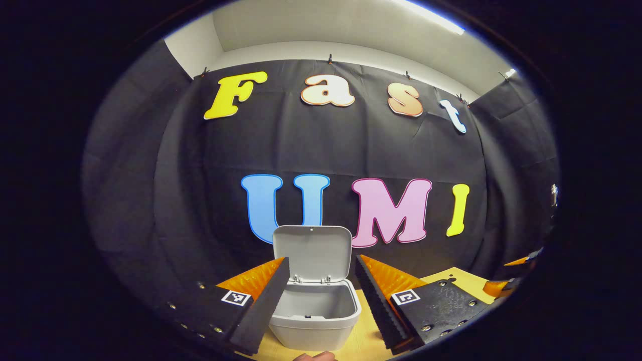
the spot at 300,246 depth value	0.364 metres
the spot at 255,180 camera range	0.568 metres
the spot at 213,83 observed depth	0.577 metres
the spot at 281,130 distance to camera	0.594 metres
depth reading for the spot at 408,171	0.587 metres
distance camera to the spot at 355,184	0.583 metres
